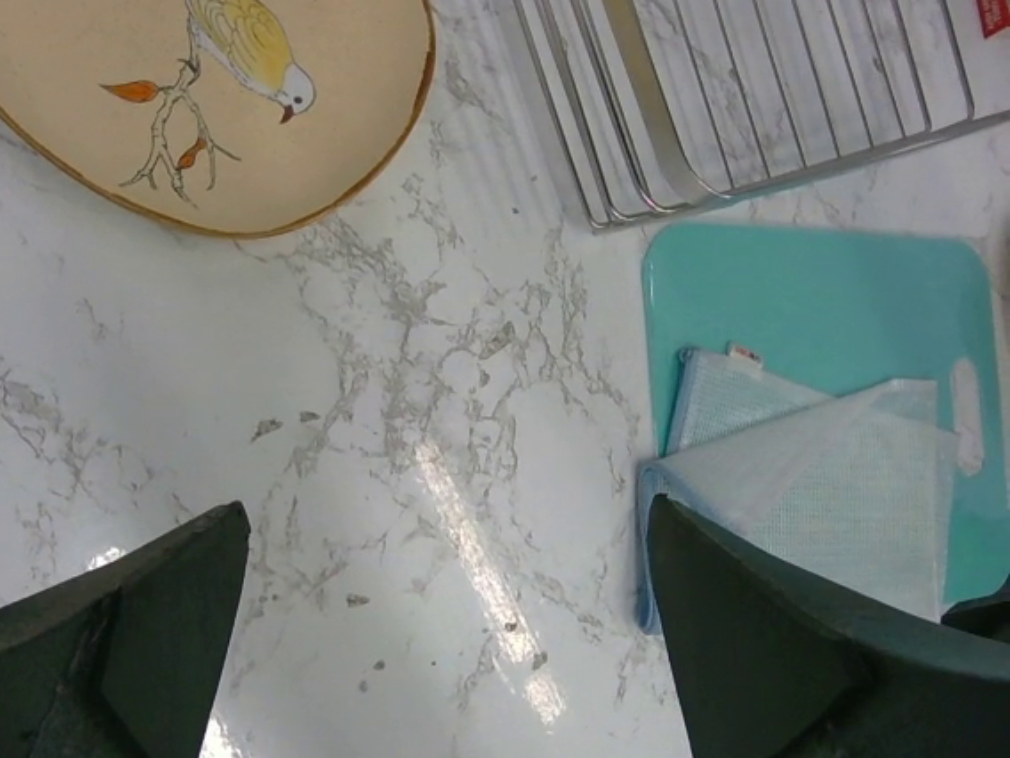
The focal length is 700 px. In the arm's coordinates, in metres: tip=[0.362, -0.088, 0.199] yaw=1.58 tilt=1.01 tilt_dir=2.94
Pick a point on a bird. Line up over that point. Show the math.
Bird: at (240, 34)
Going straight down, the gripper lands at: (319, 505)
Error right in the image ≈ -0.043 m
Error up in the image ≈ 0.214 m
Image right, in the arm's axes = (cos(yaw), sin(yaw)) = (cos(1.58), sin(1.58)) = (-0.009, 1.000)
Image up, in the arm's axes = (-sin(yaw), cos(yaw)) = (-1.000, -0.009)
Move = error right × image right + error up × image up = -0.043 × (-0.009, 1.000) + 0.214 × (-1.000, -0.009) = (-0.214, -0.045) m
New position = tip + move = (0.362, -0.088) + (-0.214, -0.045) = (0.148, -0.133) m
Distance to move = √((-0.214)² + (-0.045)²) = 0.219 m
Already lined up (within 0.02 m)? 0.219 ≥ 0.02, so no
